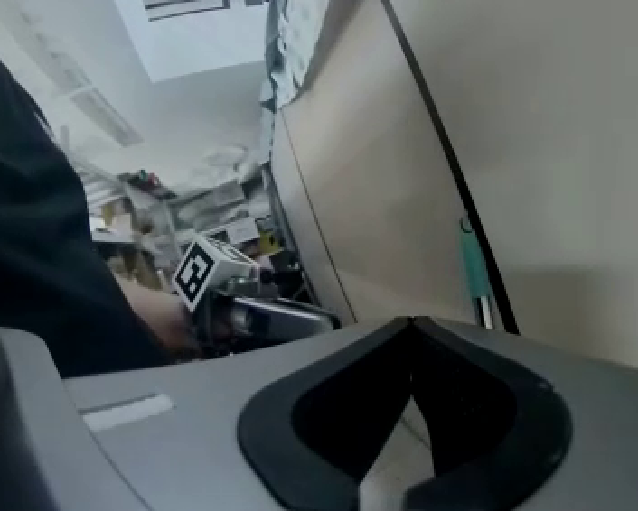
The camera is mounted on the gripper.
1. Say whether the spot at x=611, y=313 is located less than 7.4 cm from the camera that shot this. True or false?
False
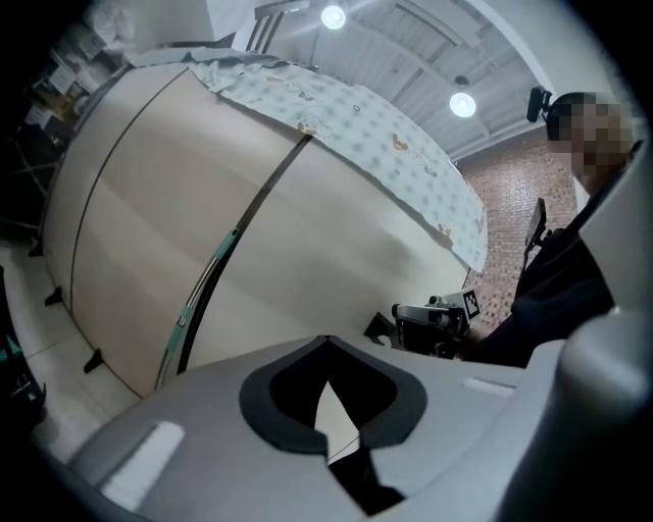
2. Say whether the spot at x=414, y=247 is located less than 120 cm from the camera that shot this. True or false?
True
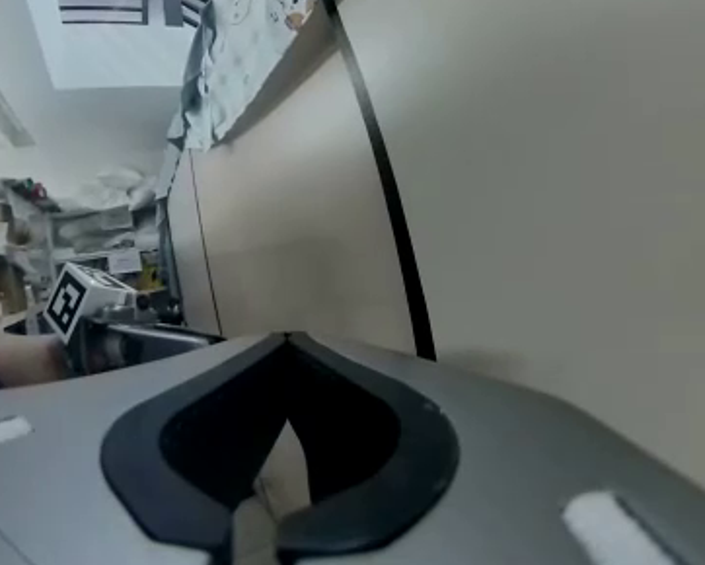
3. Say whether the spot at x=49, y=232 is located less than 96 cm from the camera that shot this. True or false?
False
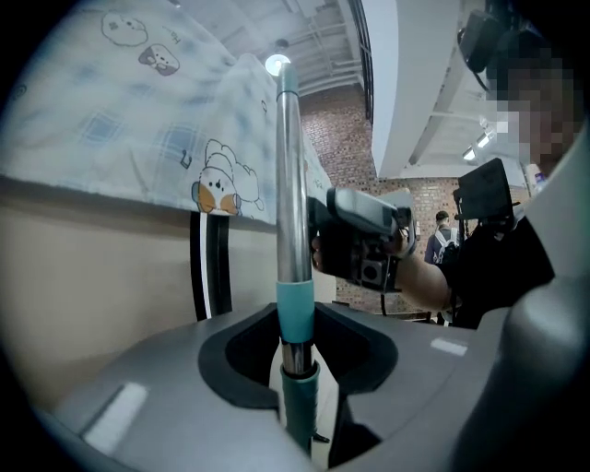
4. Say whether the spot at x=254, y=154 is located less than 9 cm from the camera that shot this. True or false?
False
